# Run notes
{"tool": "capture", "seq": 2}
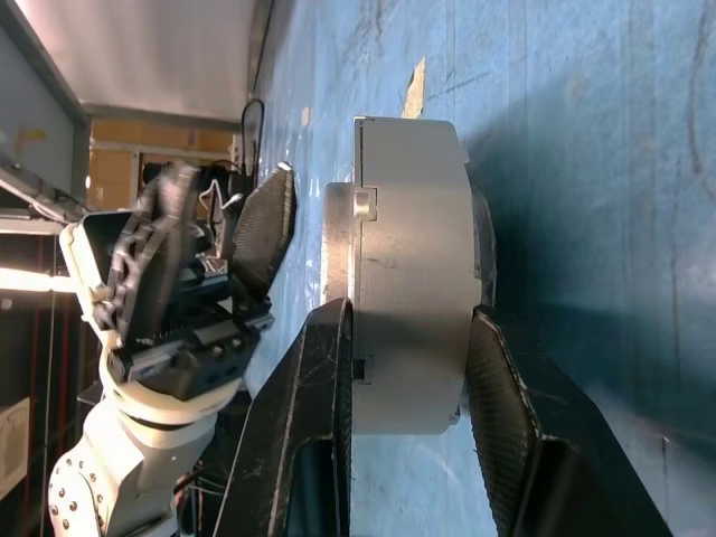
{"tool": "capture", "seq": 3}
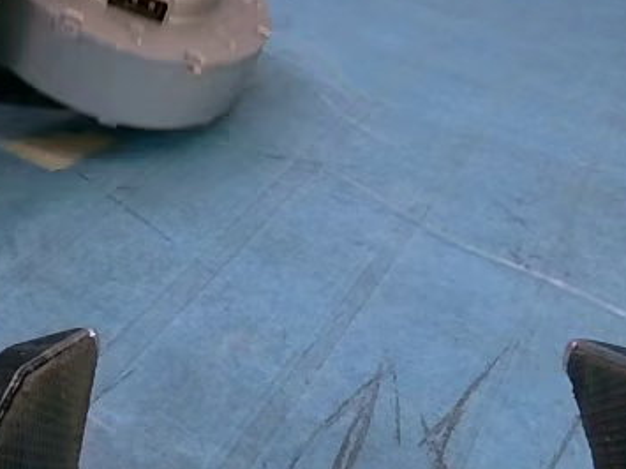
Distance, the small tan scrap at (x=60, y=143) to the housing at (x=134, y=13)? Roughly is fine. roughly 51 mm
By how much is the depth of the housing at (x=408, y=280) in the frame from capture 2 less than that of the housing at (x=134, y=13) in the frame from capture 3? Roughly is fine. 111 mm
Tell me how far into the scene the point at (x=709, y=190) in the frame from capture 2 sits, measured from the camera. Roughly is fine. roughly 79 mm
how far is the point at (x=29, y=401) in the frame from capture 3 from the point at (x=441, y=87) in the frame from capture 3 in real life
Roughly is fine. roughly 229 mm
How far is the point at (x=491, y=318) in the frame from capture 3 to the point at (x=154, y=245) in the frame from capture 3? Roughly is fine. roughly 92 mm
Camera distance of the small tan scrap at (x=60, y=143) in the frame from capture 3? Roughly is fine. roughly 223 mm
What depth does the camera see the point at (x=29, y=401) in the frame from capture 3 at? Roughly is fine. roughly 73 mm
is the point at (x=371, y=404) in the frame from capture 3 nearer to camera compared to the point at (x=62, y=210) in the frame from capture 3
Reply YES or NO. YES
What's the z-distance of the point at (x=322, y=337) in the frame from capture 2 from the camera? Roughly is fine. roughly 78 mm
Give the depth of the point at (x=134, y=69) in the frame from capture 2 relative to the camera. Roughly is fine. roughly 977 mm
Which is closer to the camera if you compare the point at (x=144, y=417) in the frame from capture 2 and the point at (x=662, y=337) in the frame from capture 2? the point at (x=662, y=337) in the frame from capture 2
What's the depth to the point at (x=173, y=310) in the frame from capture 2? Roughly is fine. roughly 185 mm
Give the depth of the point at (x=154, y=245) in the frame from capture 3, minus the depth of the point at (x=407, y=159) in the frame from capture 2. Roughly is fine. 88 mm
